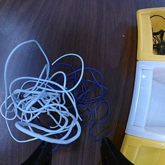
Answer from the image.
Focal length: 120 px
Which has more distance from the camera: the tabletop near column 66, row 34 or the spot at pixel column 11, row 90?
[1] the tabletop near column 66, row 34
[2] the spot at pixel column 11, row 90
1

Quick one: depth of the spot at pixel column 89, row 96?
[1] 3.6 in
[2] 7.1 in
2

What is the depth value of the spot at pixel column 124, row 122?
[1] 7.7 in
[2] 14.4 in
1

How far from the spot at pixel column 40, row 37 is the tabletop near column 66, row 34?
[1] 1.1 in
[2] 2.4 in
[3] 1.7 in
3

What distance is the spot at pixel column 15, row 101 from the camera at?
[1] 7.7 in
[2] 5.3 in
2

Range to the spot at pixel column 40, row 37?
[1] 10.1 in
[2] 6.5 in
2

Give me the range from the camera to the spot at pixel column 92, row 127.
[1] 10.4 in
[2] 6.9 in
2

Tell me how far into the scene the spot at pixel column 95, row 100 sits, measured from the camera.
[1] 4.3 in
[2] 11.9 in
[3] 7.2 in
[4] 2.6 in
3

